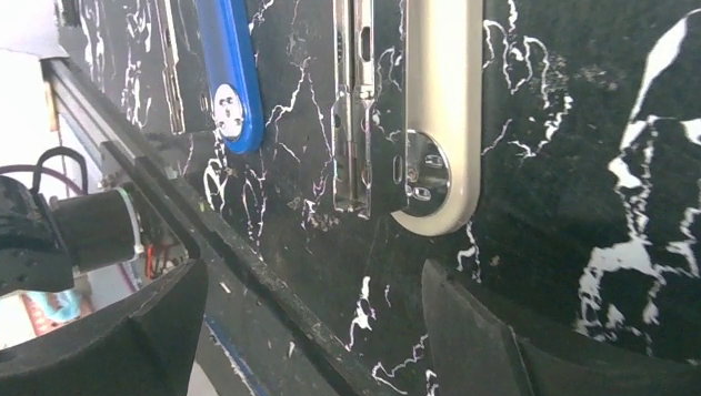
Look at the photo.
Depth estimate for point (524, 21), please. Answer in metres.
0.127
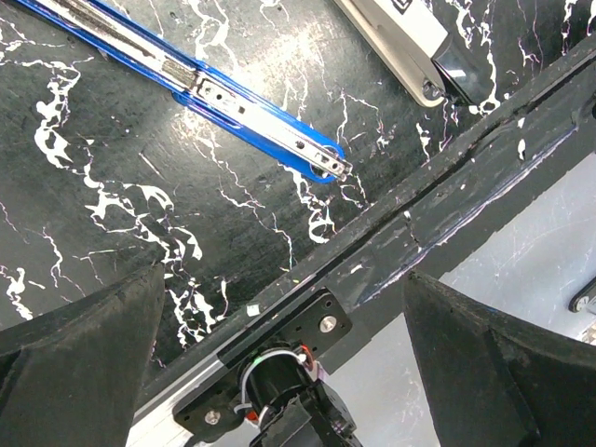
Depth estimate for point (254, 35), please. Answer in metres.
0.287
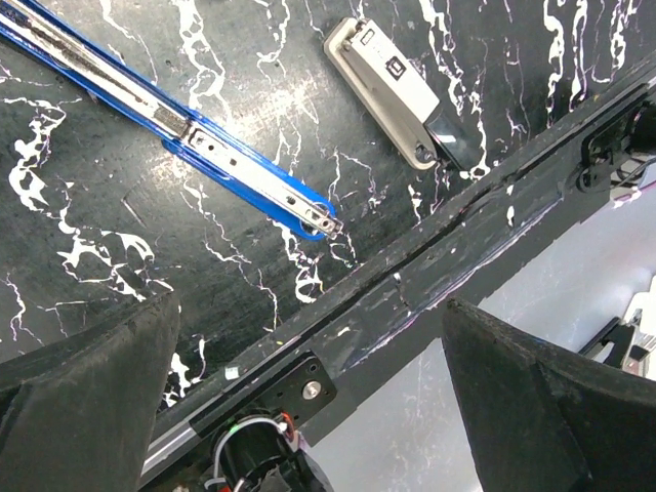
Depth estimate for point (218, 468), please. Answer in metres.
0.384
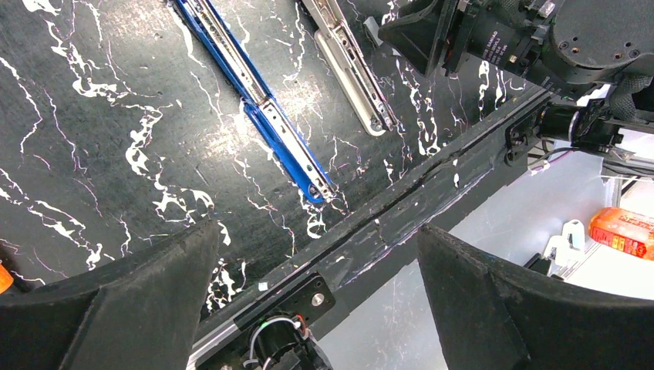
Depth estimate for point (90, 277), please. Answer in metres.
0.083
